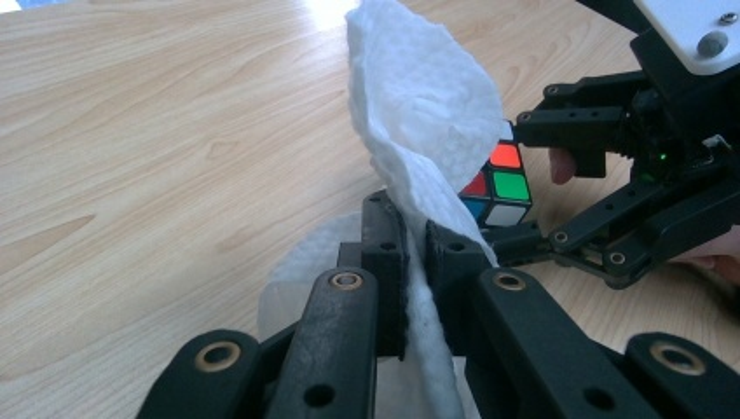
> depth of the spot at (109, 318)
[centimetres]
15.9 cm
> Report the depth value at the spot at (510, 58). [centimetres]
35.7 cm
> Which one's nearer, the spot at (189, 100) or the spot at (163, 255)?
the spot at (163, 255)
> What distance is the spot at (53, 348) from the camera at? [centimetres]
14.8 cm
> Is the spot at (323, 126) at less than 10 cm from the camera? (Y/N)
N
